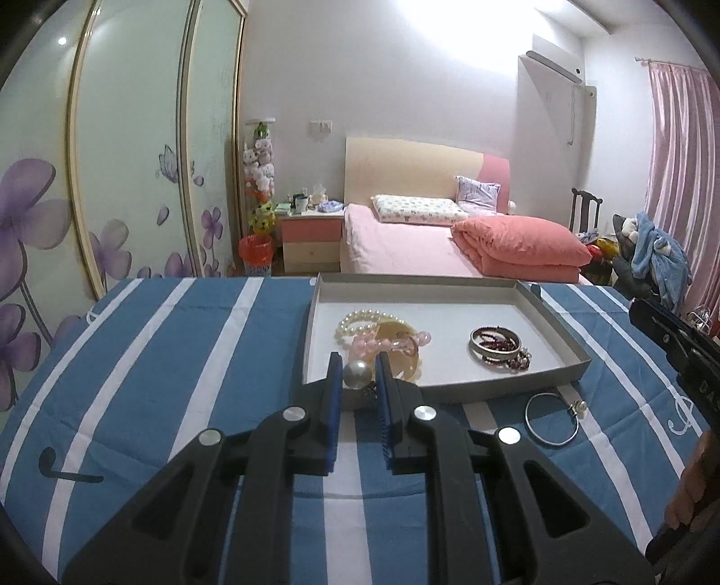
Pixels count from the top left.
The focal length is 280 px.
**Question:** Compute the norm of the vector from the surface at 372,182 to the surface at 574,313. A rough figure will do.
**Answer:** Approx. 192 cm.

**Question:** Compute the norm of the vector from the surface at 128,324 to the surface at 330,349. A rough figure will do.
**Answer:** Approx. 31 cm.

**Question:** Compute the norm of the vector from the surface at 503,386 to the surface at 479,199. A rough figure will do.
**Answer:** Approx. 220 cm.

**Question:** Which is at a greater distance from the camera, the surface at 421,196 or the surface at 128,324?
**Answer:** The surface at 421,196.

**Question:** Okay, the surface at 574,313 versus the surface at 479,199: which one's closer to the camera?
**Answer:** The surface at 574,313.

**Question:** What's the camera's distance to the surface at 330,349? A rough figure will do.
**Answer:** Approx. 30 cm.

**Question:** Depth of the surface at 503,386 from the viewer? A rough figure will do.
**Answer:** Approx. 23 cm.

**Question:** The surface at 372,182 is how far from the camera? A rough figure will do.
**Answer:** Approx. 205 cm.

